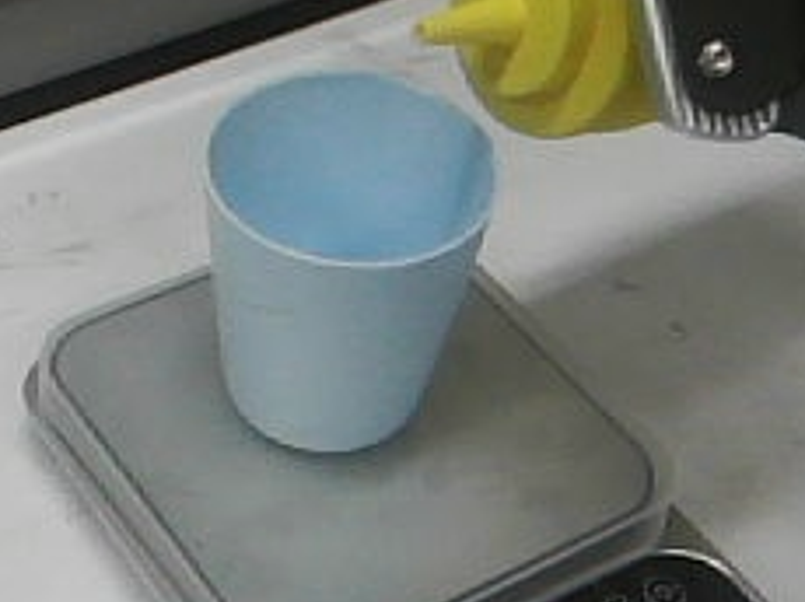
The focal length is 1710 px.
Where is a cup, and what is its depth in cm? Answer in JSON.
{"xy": [344, 173], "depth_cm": 46.7}
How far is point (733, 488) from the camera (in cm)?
52.7
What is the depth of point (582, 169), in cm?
62.5
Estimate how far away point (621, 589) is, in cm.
47.2
